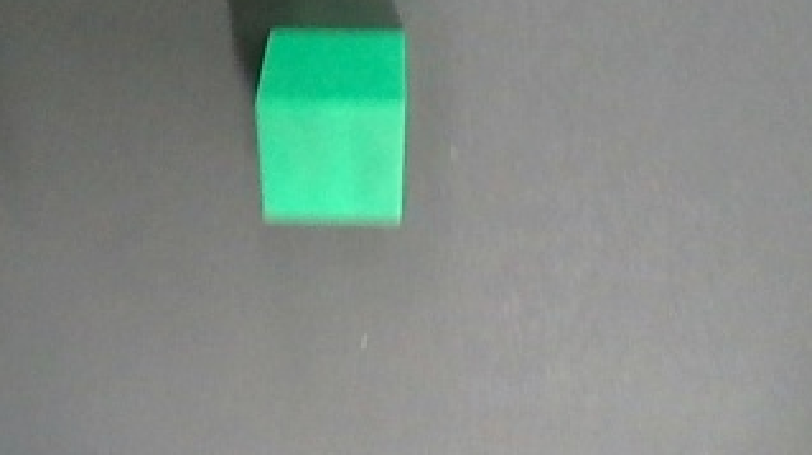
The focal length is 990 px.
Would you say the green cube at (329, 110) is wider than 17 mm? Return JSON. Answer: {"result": true}
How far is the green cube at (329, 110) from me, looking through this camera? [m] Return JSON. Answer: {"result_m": 0.233}
